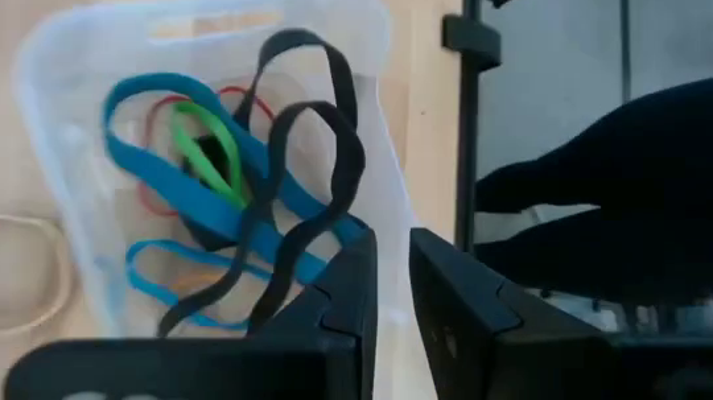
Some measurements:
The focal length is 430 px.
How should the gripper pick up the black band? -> Pinch one strand and lift slowly
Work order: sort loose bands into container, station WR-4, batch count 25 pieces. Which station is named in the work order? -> The work order names station WR-4.
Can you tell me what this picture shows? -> Stretchy-looking bands in several colours lie in a clear plastic container on a wooden surface, with a dark gripper reaching in from the bottom of the view.
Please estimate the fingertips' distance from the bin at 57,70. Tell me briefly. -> Roughly 183 millimeters.
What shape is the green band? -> A narrow, elongated loop
